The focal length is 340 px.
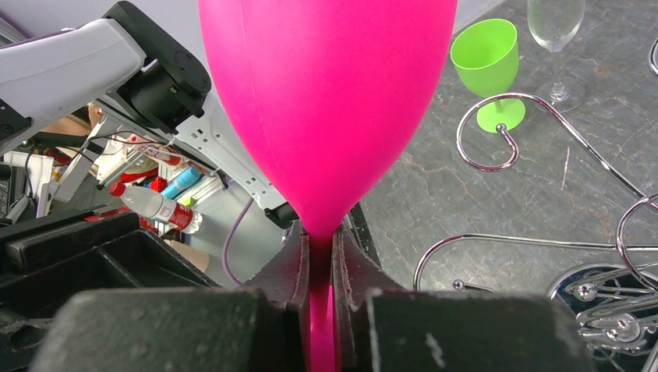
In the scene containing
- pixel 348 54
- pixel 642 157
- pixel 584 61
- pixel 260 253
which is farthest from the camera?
pixel 260 253

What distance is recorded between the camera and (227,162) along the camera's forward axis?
1.538 ft

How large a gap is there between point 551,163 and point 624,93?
0.139 meters

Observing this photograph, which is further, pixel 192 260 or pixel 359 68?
pixel 192 260

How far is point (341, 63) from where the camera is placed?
8.1 centimetres

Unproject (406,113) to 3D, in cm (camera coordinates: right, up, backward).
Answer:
(2.2, 2.0, -9.4)

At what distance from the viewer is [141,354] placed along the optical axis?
0.030 m

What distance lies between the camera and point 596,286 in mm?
405

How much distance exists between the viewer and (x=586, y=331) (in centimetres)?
39.6

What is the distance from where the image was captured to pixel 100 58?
31.4 cm

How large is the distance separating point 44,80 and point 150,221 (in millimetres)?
831

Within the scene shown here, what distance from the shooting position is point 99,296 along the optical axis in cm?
3.4

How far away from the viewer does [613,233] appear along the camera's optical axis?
42.3 cm

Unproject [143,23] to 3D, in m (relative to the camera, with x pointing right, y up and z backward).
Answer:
(-0.201, 0.176, -0.362)

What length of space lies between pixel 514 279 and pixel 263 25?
19.44 inches

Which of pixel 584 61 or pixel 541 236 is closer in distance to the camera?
pixel 541 236

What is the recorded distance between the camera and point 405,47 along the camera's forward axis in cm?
8.3

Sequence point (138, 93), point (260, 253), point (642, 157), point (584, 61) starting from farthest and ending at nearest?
point (260, 253) → point (584, 61) → point (642, 157) → point (138, 93)

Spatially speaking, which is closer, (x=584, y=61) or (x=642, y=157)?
(x=642, y=157)

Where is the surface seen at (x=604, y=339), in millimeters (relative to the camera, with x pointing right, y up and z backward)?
(316, -176, -384)

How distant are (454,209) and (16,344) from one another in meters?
0.532

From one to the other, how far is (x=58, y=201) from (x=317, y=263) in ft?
2.452

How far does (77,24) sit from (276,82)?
0.693 m
